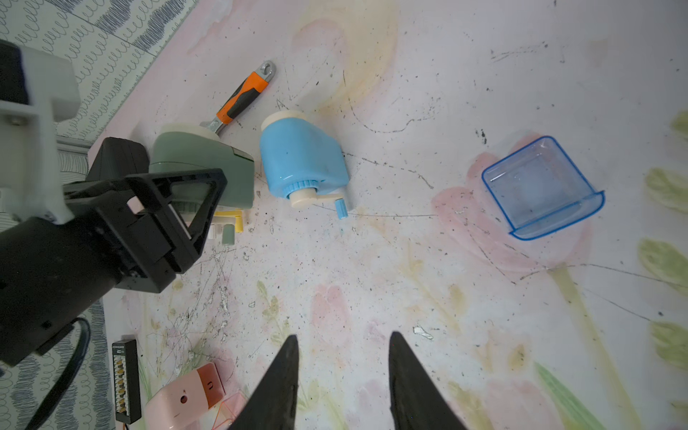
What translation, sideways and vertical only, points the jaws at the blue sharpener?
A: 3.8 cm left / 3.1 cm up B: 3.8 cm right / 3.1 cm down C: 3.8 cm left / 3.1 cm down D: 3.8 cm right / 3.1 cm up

A

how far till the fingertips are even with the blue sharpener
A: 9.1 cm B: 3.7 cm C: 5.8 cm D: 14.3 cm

D

